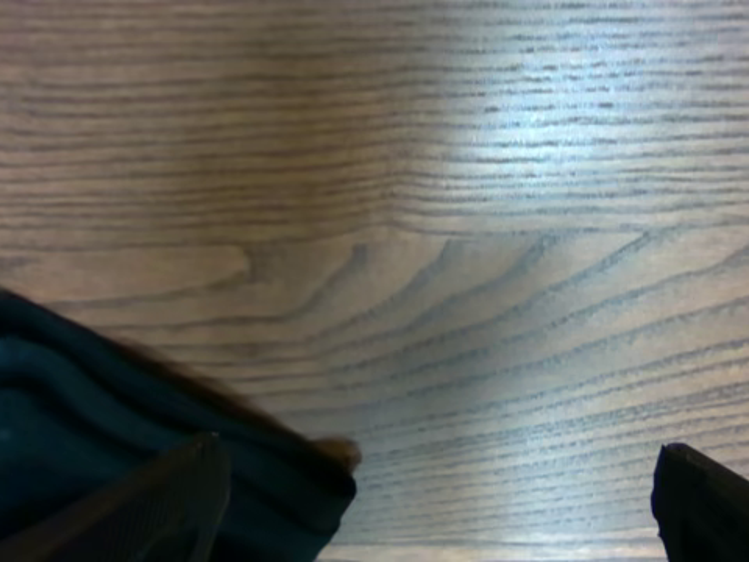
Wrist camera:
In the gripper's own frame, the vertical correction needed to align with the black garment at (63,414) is 0.043m down.
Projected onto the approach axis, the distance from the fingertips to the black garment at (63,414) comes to 0.062m.
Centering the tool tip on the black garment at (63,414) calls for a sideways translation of 0.129m left.
